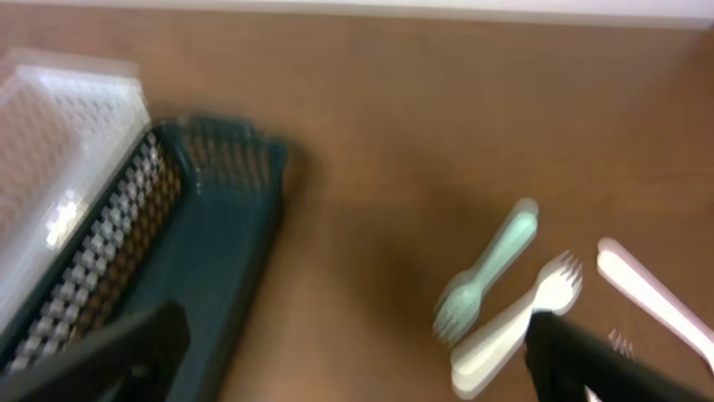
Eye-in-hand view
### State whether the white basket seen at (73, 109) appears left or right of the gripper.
Left, that's it.

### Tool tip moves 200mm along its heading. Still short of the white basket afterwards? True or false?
true

